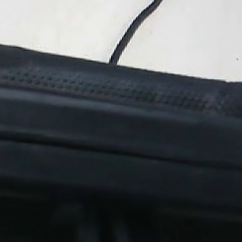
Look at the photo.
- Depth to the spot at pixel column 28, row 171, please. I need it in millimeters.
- Around 83 mm.
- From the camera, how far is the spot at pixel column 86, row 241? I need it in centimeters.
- The camera is 8.6 cm from the spot at pixel column 86, row 241.
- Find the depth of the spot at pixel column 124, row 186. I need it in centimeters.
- Depth: 8.7 cm.
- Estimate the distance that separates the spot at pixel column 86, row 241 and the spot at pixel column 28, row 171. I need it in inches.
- It's about 0.6 in.
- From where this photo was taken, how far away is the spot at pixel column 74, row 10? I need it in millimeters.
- That's 435 mm.
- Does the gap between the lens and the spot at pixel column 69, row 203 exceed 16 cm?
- no
